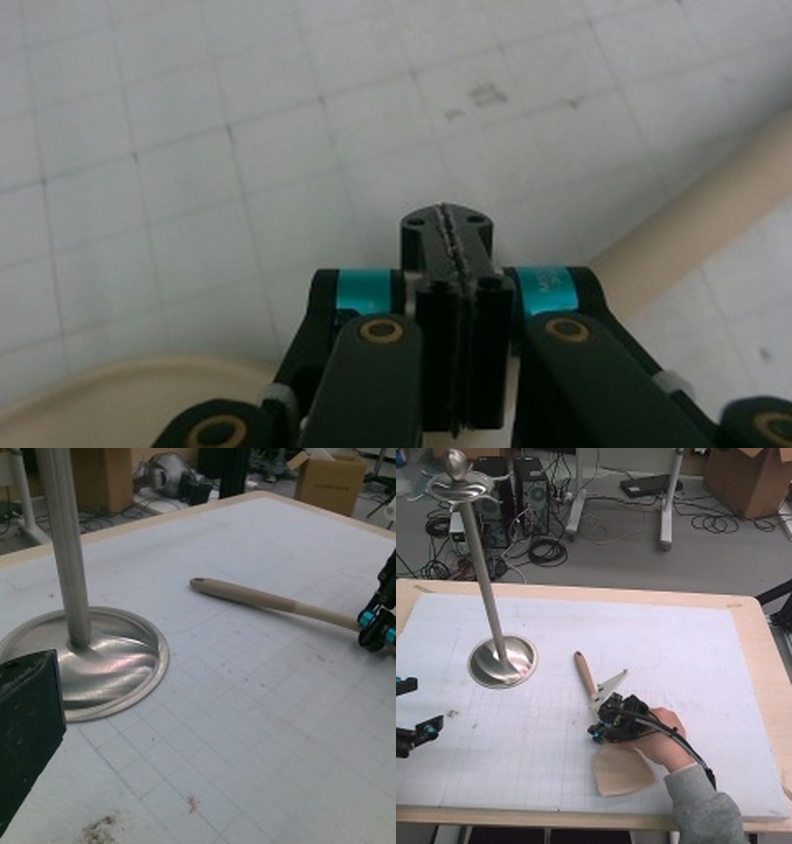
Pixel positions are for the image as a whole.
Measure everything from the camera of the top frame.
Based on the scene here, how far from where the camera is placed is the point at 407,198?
0.390 feet

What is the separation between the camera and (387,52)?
12.9cm

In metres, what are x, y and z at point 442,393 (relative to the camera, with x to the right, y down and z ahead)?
(0.007, 0.025, 0.074)

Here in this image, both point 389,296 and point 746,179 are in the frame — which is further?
point 746,179

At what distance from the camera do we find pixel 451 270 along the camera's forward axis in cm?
7.6

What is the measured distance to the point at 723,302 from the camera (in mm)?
110

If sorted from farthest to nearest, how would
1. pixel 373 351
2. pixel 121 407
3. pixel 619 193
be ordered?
1. pixel 619 193
2. pixel 121 407
3. pixel 373 351

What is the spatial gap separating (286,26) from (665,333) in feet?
0.39

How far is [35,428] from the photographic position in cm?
9.6

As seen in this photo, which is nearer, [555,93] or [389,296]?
[389,296]

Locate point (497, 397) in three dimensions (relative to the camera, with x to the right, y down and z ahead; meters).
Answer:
(0.015, 0.026, 0.074)

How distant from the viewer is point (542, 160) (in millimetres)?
120

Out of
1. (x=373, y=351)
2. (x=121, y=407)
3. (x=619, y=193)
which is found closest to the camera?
(x=373, y=351)

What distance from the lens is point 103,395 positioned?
3.84 inches

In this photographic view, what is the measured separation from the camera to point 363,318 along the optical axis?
68mm

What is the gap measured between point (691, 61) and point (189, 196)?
0.13 meters

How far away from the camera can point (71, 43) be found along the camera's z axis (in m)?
0.13

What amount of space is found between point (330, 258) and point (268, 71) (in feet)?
0.17

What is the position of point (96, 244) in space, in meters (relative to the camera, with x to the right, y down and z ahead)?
(-0.072, 0.005, 0.119)

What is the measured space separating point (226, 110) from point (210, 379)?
0.07 m

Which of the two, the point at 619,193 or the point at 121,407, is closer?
the point at 121,407

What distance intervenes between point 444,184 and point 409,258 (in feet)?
0.11

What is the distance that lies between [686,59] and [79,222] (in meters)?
0.15
